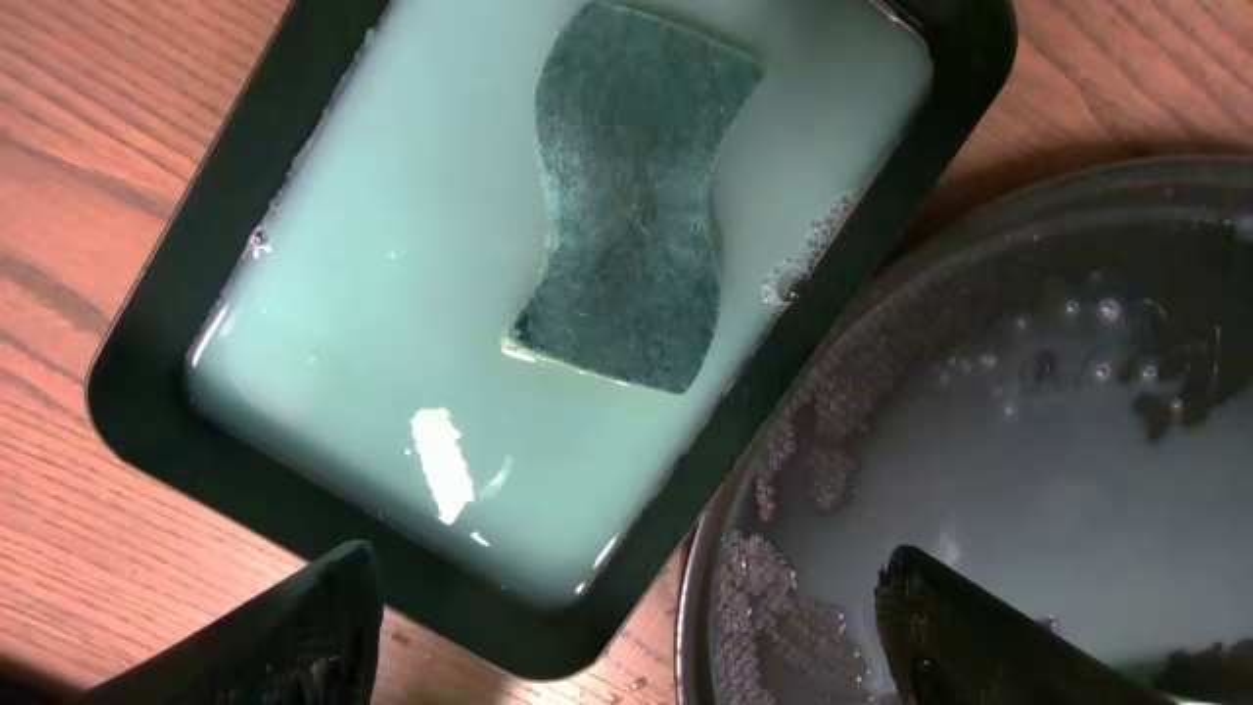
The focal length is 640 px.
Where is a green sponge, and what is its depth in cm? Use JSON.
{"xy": [647, 87], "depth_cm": 19.7}
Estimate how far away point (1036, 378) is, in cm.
24.5
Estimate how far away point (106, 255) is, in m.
0.225
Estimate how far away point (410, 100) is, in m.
0.218
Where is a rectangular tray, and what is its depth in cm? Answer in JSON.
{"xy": [541, 645], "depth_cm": 24.2}
